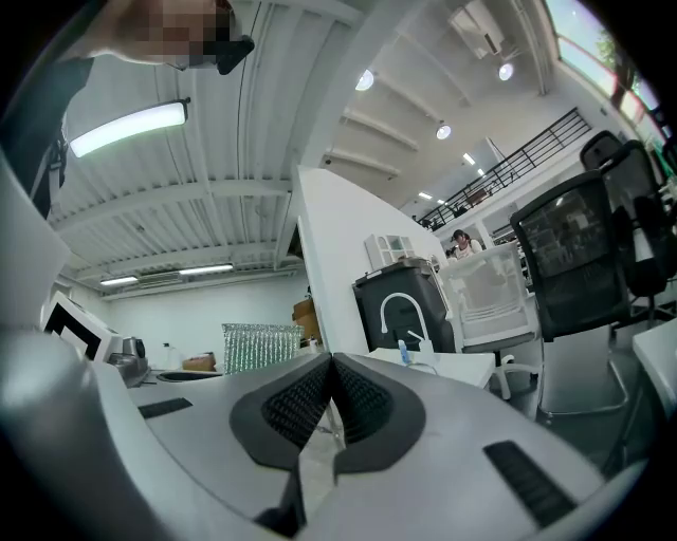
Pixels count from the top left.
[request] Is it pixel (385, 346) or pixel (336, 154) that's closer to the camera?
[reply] Pixel (385, 346)
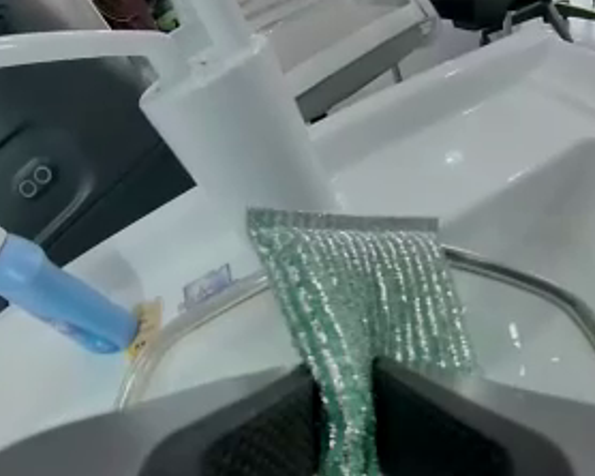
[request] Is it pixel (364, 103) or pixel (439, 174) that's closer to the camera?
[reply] Pixel (439, 174)
